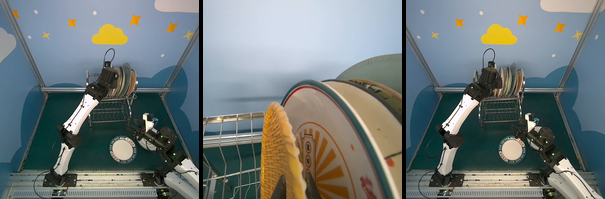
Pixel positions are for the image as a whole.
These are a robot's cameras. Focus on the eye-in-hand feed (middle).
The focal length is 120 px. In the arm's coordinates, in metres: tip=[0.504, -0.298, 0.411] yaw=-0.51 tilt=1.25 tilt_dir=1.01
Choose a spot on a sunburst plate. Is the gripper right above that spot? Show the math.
Sunburst plate: at (329, 149)
Spot straight below the gripper: (293, 179)
Gap right in the picture ≈ 0.024 m
Gap up in the picture ≈ 0.015 m
Picture right, in the arm's axes = (cos(yaw), sin(yaw)) = (cos(-0.51), sin(-0.51)) = (0.873, -0.488)
Picture up, in the arm's axes = (-sin(yaw), cos(yaw)) = (0.488, 0.873)
Move = gap right * picture right + gap up * picture up = 0.024 * (0.873, -0.488) + 0.015 * (0.488, 0.873) = (0.028, 0.001) m
Goal = tip + move = (0.504, -0.298) + (0.028, 0.001) = (0.532, -0.297) m
Distance to move = sqrt(0.028^2 + 0.001^2) = 0.028 m
Lined up (within 0.02 m)? 0.028 >= 0.02, so no
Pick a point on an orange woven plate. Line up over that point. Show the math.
Orange woven plate: at (276, 151)
Spot straight below the gripper: (293, 179)
Gap right in the picture ≈ -0.015 m
Gap up in the picture ≈ 0.036 m
Picture right, in the arm's axes = (cos(yaw), sin(yaw)) = (cos(-0.51), sin(-0.51)) = (0.873, -0.488)
Picture up, in the arm's axes = (-sin(yaw), cos(yaw)) = (0.488, 0.873)
Move = gap right * picture right + gap up * picture up = -0.015 * (0.873, -0.488) + 0.036 * (0.488, 0.873) = (0.004, 0.039) m
Goal = tip + move = (0.504, -0.298) + (0.004, 0.039) = (0.508, -0.259) m
Distance to move = sqrt(0.004^2 + 0.039^2) = 0.039 m
Lined up to begin with (within 0.02 m)? 0.039 >= 0.02, so no
